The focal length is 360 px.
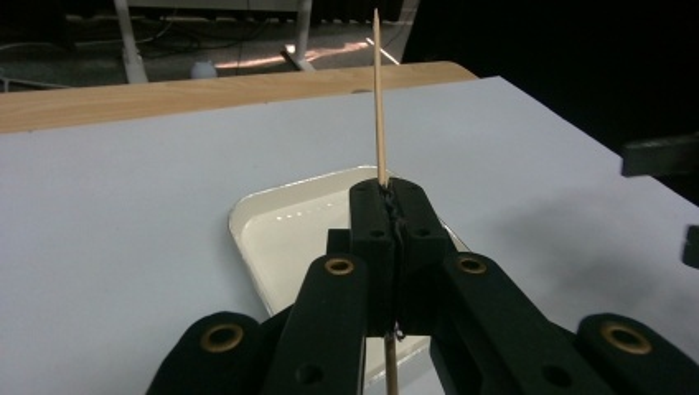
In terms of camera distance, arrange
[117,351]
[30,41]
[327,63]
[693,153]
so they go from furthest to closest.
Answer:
[327,63], [30,41], [693,153], [117,351]

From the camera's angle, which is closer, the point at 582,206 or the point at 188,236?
the point at 188,236

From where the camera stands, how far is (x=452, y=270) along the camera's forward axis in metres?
0.071

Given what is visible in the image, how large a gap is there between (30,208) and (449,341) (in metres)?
0.287

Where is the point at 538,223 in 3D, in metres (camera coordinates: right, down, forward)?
(0.178, 0.024, 0.336)

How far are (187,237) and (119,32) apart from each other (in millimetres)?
1824

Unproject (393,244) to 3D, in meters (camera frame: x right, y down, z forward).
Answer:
(0.009, 0.010, 0.078)

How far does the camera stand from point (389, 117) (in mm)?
418

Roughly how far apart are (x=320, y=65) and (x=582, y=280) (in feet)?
5.889

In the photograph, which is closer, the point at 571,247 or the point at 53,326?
the point at 53,326

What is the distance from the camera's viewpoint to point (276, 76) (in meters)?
0.475

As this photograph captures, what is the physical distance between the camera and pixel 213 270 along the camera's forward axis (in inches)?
9.17

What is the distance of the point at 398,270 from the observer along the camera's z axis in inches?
3.16

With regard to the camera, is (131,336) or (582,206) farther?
(582,206)

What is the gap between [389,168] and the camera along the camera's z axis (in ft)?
1.146

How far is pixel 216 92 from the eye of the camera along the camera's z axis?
1.373 feet

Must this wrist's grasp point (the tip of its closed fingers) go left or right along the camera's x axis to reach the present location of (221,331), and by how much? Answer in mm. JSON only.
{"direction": "left", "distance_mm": 31}

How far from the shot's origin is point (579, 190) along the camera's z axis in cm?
39.1

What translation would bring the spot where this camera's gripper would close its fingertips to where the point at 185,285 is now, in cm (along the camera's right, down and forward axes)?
(-11.2, 4.7, 10.8)

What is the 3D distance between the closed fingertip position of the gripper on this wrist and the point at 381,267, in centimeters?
3.7

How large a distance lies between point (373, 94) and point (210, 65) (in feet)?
3.594

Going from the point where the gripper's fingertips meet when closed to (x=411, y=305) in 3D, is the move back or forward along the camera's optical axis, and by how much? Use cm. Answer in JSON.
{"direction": "back", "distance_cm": 3.3}

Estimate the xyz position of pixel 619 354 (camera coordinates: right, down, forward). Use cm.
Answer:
(4.0, 2.3, 5.2)

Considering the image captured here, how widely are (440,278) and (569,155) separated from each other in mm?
453

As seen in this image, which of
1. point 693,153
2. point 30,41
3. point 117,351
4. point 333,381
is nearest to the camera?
point 333,381

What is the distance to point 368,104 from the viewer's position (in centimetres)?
42.8

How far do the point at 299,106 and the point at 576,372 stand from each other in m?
0.379
